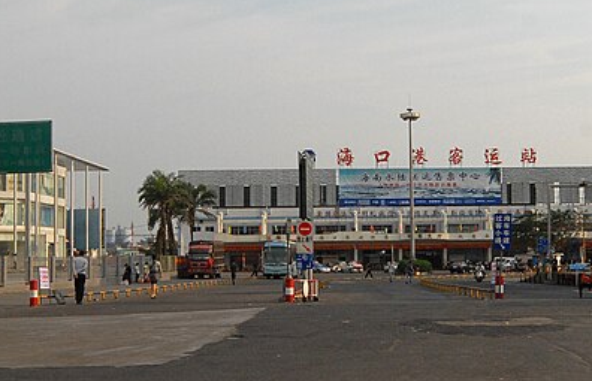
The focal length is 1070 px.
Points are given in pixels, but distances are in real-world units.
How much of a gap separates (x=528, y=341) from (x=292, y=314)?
8.91 metres

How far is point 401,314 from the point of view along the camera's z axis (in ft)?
67.7

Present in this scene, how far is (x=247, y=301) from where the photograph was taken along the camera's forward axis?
32820 mm

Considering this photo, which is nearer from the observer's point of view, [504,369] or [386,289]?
[504,369]

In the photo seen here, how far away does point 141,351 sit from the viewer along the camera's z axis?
1484 cm

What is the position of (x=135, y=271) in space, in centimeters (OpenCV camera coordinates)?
(-883, 447, 6040)

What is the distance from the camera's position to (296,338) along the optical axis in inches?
630

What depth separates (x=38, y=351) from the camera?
50.3 ft

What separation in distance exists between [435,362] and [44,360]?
5.12 m

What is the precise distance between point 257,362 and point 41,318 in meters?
12.5

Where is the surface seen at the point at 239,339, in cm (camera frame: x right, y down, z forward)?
(-82, 223, 1614)

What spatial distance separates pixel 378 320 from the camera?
62.5ft

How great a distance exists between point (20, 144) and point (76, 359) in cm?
3843

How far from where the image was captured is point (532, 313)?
1928 cm

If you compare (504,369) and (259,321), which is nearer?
(504,369)

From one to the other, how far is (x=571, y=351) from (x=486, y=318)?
539 centimetres

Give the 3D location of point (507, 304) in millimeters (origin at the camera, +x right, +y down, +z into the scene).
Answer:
(4880, 2628, 24458)

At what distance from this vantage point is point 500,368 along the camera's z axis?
11471 mm

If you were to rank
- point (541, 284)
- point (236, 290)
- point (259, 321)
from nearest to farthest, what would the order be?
point (259, 321)
point (236, 290)
point (541, 284)

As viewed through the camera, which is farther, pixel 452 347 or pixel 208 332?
pixel 208 332

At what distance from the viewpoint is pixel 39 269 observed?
33975 millimetres

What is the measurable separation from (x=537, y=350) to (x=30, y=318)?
569 inches

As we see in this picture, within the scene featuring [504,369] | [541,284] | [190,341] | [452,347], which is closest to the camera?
[504,369]
